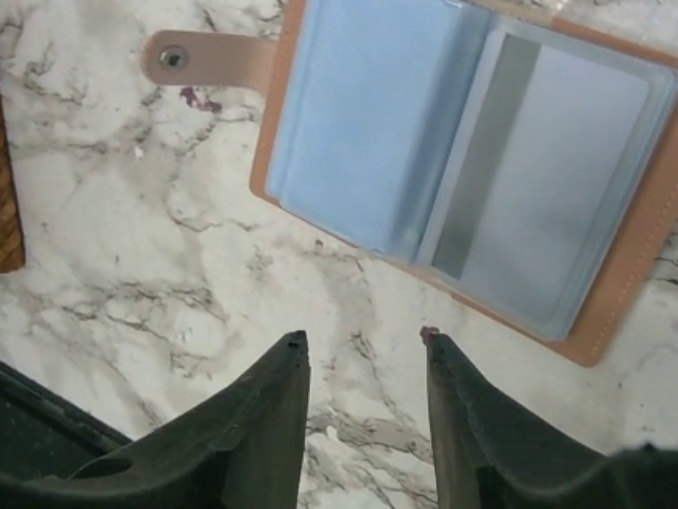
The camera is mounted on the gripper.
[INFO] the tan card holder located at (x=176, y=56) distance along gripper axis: 13.0 centimeters
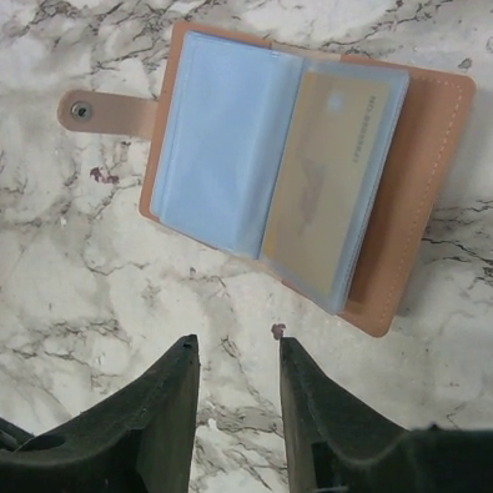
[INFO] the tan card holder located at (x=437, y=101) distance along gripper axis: 7.7 centimeters
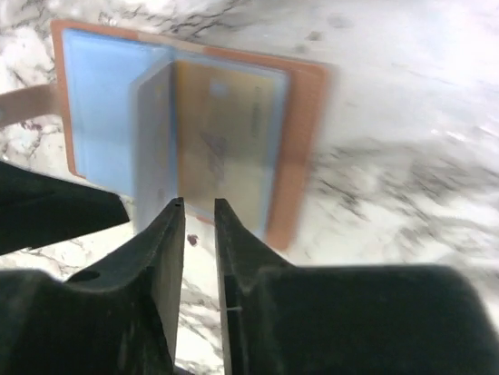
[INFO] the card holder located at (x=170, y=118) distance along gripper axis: 5.7 centimeters
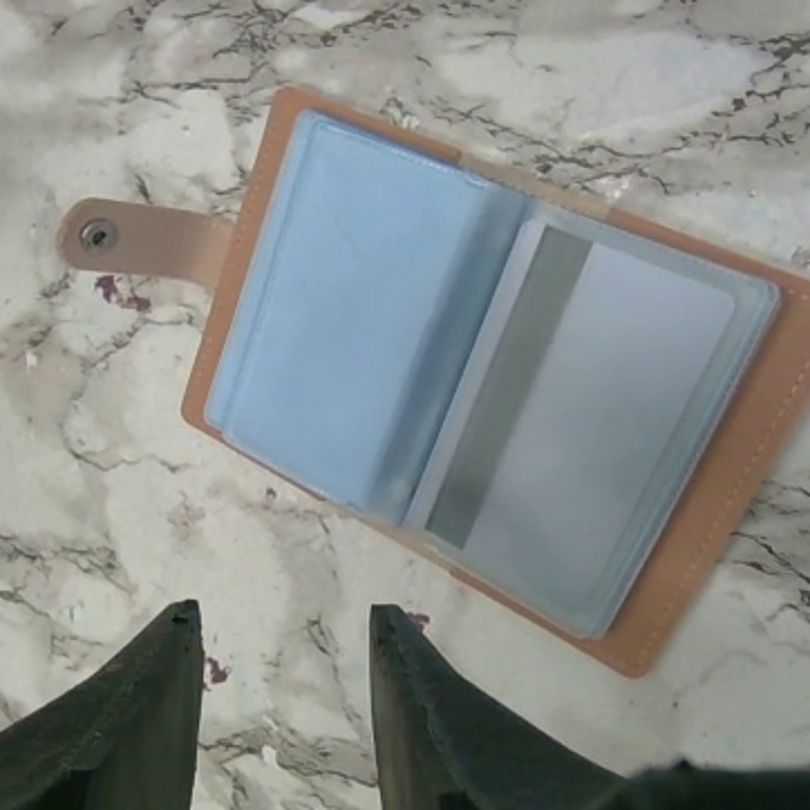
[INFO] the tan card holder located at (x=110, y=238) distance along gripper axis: 14.0 centimeters
